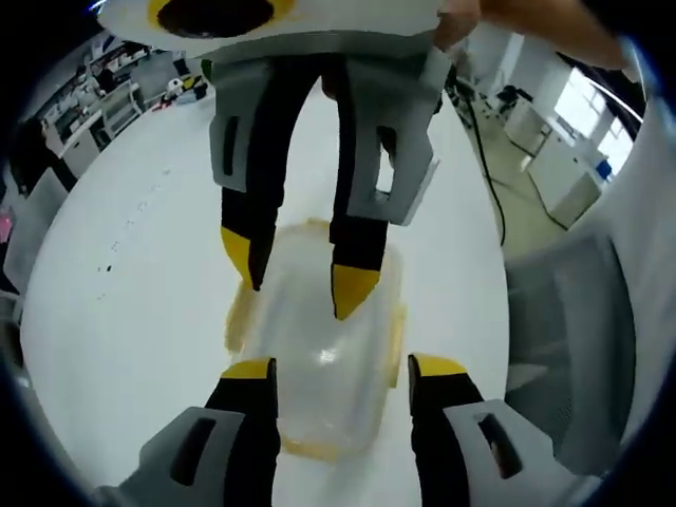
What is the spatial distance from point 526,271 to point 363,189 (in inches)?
12.94

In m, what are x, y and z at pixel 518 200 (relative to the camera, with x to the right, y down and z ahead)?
(1.748, -0.543, 1.704)

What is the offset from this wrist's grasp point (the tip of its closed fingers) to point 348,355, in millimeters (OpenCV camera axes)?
(7, 48, 80)

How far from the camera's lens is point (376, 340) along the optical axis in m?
0.214

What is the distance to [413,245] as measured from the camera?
0.906 feet

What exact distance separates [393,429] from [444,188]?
0.354m

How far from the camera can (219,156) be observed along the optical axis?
0.283 ft

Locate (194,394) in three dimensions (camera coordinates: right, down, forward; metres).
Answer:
(-0.155, 0.145, 0.160)

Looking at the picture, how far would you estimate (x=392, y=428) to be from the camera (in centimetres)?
16.9

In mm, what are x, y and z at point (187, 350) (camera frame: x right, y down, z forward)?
(-168, 103, 182)

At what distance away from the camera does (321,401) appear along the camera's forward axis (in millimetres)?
179

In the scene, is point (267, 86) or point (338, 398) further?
point (338, 398)

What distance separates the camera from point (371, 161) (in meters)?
0.071

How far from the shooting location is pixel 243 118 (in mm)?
75

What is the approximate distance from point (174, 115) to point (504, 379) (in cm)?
95.8

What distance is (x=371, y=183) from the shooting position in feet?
0.247

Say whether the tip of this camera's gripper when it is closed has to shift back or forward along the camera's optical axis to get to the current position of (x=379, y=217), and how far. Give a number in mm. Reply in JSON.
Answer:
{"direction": "back", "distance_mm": 43}

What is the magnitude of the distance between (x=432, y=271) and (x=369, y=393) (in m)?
0.159

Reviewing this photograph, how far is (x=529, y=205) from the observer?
171.3 centimetres

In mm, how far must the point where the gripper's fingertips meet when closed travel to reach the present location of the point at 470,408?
85

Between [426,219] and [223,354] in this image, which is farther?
[426,219]

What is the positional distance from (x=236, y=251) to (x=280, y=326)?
12.3cm

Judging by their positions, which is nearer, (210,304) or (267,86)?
(267,86)

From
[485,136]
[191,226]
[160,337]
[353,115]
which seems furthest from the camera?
[485,136]

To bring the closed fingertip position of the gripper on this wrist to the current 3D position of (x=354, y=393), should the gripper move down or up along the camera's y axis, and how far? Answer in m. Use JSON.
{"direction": "down", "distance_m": 0.083}

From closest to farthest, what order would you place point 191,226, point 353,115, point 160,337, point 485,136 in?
1. point 353,115
2. point 160,337
3. point 191,226
4. point 485,136

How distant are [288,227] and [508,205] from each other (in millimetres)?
2137
